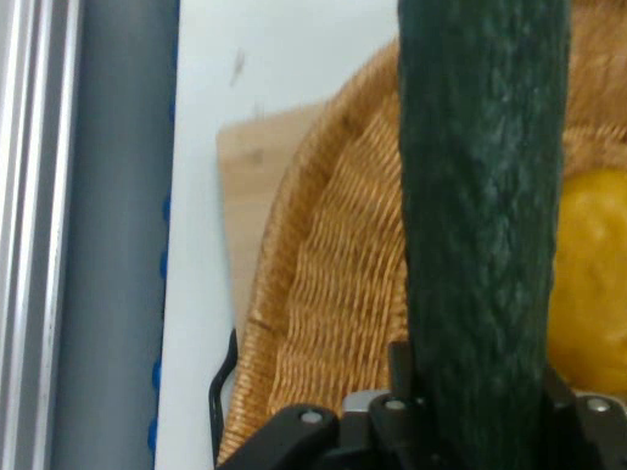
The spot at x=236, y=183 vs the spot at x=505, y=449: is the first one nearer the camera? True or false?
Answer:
false
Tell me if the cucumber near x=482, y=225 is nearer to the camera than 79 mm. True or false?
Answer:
false
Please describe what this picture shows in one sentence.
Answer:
A black gripper holds a dark green cucumber above a woven basket containing a rounded yellow object, with a white surface and a grey area to the left.
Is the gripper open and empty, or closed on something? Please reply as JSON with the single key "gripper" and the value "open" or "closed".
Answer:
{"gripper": "closed"}
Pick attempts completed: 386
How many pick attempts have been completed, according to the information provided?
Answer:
386 pick attempts
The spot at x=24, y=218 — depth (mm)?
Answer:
553 mm
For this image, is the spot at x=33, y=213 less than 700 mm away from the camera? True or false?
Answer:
true
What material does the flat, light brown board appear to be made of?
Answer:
Wood
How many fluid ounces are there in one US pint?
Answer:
16 US fluid ounces
